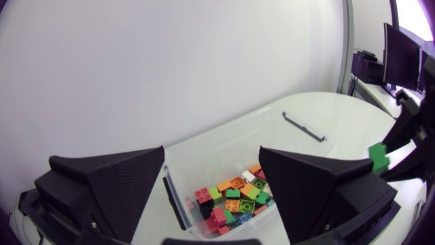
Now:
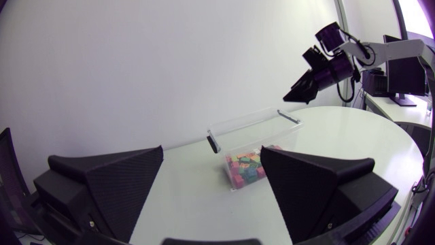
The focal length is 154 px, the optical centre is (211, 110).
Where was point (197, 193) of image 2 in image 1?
out of view
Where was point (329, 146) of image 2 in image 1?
[340, 155]
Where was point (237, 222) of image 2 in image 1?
out of view
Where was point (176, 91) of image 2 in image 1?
[114, 83]
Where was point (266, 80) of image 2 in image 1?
[251, 58]
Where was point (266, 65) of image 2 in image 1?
[251, 37]
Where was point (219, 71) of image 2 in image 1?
[181, 44]
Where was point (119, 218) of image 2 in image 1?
on the gripper
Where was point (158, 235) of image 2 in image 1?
out of view
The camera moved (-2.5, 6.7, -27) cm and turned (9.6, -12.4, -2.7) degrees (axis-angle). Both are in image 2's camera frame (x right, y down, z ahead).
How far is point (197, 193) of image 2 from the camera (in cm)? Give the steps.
Match in image 1: out of view, so can't triangulate
Estimated depth: about 45.8 cm
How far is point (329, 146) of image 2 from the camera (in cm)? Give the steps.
Match in image 1: (340, 155)
Lens distortion: too large to triangulate
Estimated depth: about 49.9 cm
